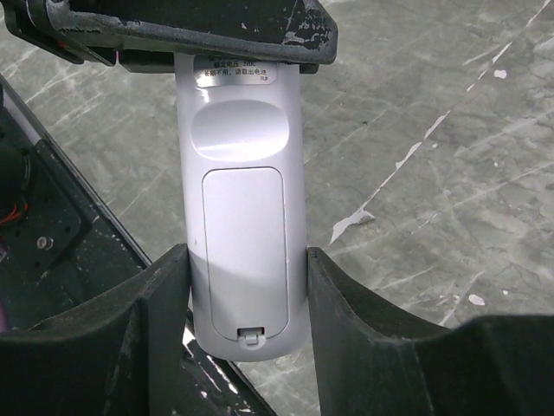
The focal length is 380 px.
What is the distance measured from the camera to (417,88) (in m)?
0.255

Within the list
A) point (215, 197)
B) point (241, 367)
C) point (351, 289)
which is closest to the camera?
point (351, 289)

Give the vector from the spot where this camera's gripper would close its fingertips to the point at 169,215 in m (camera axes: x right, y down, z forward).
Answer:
(-0.073, -0.012, 0.142)

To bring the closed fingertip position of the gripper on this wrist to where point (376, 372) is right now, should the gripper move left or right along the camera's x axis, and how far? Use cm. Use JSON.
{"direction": "right", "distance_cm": 2.6}

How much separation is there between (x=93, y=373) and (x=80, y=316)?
22 millimetres

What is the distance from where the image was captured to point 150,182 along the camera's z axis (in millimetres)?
303

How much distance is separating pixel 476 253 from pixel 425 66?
0.128 meters

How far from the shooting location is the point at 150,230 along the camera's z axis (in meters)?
0.293

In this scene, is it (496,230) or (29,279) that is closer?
(496,230)

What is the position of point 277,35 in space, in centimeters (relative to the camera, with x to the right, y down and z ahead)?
(0.0, -5.3, 11.5)

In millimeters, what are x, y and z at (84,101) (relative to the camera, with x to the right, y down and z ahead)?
(-183, -101, 347)

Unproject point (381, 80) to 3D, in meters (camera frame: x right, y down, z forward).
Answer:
(0.073, -0.089, 0.264)

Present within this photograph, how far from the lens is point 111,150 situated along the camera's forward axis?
0.323 m

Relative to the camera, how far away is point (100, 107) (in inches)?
13.35

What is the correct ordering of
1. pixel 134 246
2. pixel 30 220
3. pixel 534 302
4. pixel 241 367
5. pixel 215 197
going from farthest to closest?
pixel 30 220, pixel 134 246, pixel 241 367, pixel 534 302, pixel 215 197

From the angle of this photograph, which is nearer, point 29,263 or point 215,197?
point 215,197

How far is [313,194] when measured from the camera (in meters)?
0.260

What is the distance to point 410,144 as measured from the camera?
248 millimetres

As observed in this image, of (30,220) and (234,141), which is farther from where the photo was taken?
(30,220)

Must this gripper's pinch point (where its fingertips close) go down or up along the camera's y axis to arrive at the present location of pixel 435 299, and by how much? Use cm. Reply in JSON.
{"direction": "down", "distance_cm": 3.6}

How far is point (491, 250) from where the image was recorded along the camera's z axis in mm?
221

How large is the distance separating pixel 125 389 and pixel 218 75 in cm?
9.8

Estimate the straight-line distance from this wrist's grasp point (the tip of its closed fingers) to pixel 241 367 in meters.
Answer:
0.132

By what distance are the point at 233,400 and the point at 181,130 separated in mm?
189

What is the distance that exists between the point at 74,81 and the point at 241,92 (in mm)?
308

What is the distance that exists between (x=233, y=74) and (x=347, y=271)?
15.5cm

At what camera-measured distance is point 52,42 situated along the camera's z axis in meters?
0.112
